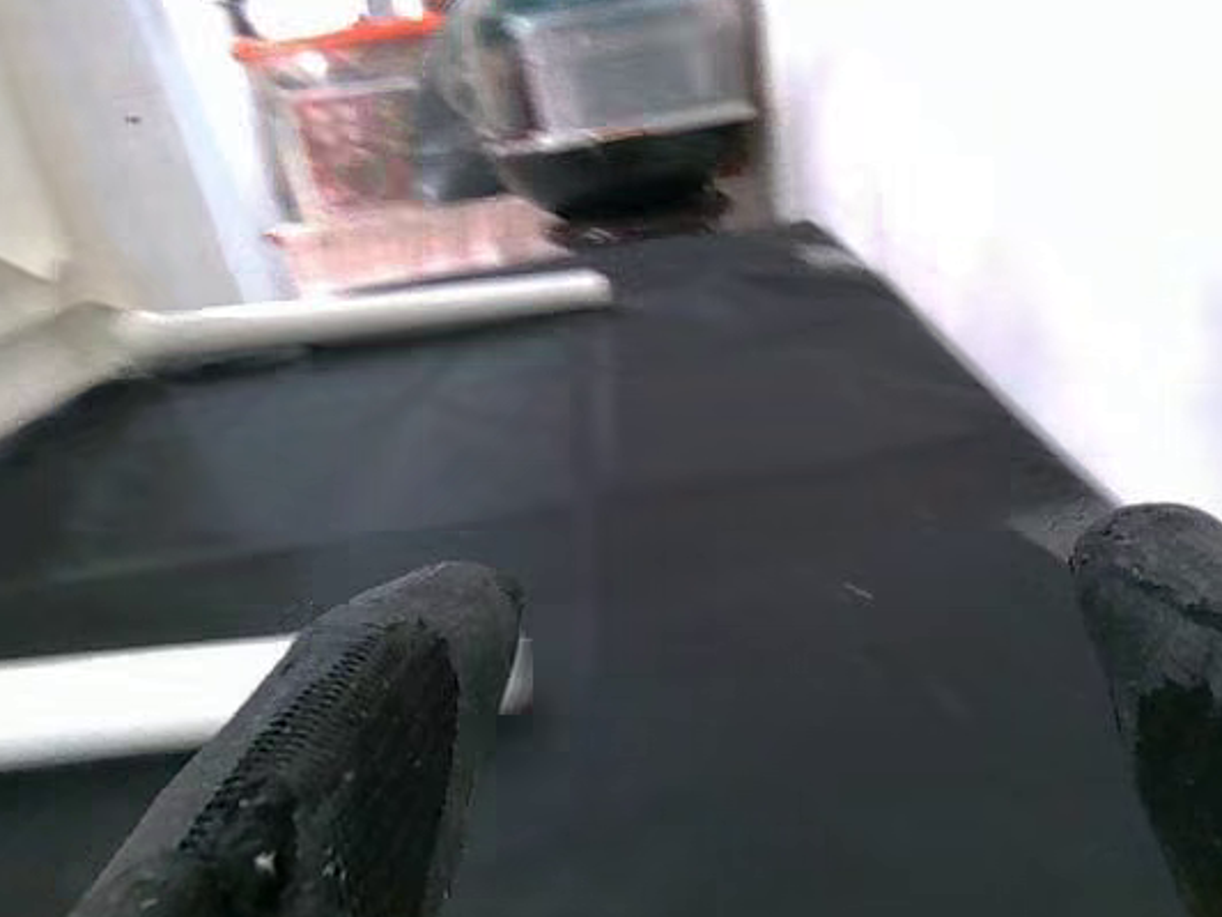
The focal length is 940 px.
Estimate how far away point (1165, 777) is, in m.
0.081
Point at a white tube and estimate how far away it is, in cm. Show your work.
Pixel: (219, 332)
Opposite edges: (121, 341), (611, 294)
Apparent size = sqrt((611 - 121)**2 + (341 - 294)**2) = 492 px
Physical size ~ 38.0 cm
Distance = focal length * physical size / apparent size = 940 * 38.0 / 492 = 72.6 cm
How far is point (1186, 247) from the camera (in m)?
0.280
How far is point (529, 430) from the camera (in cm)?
52.6
